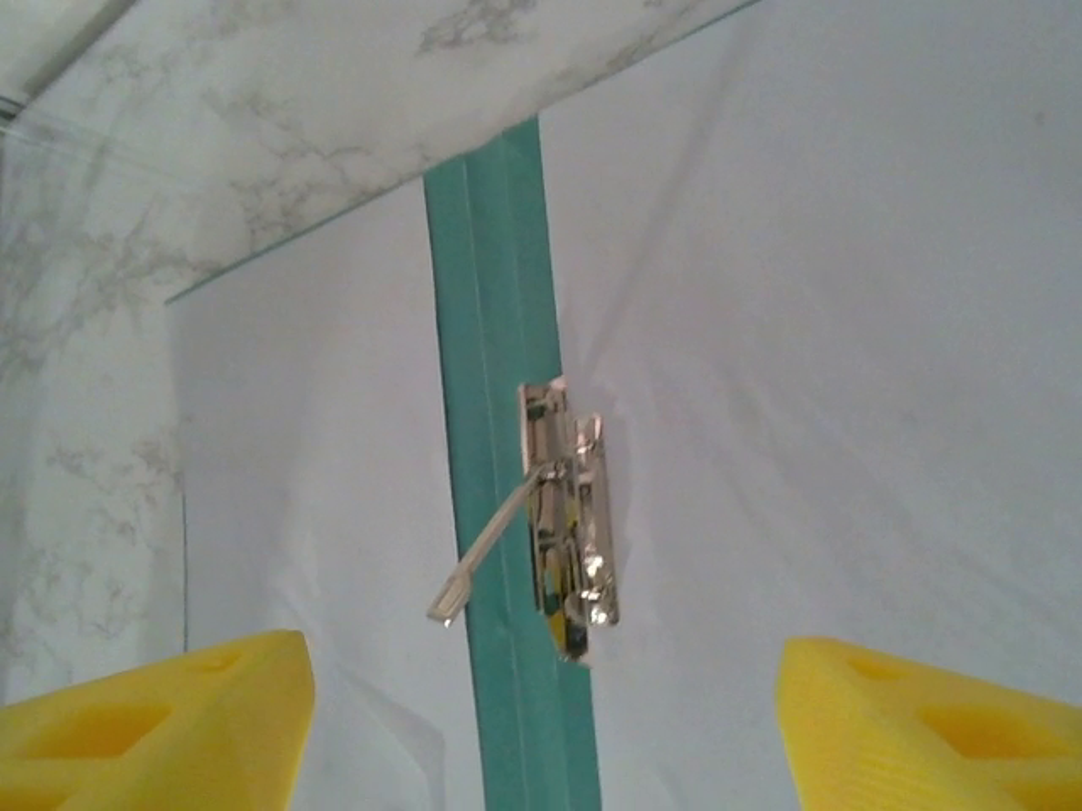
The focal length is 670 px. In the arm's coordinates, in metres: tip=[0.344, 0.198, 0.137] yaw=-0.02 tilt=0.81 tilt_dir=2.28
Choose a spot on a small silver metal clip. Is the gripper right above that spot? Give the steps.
Small silver metal clip: pixel (567, 524)
Where the gripper would land: (786, 586)
Gap right in the image ≈ -0.069 m
Gap up in the image ≈ 0.017 m
Image right, in the arm's axes = (cos(yaw), sin(yaw)) = (cos(-0.02), sin(-0.02)) = (1.000, -0.020)
Image up, in the arm's axes = (-sin(yaw), cos(yaw)) = (0.020, 1.000)
Move = gap right · image right + gap up · image up = -0.069 · (1.000, -0.020) + 0.017 · (0.020, 1.000) = (-0.069, 0.018) m
Target = tip + move = (0.344, 0.198) + (-0.069, 0.018) = (0.275, 0.216) m
Length of the move = √((-0.069)² + 0.018²) = 0.071 m
Lined up (within 0.02 m)? 0.071 ≥ 0.02, so no
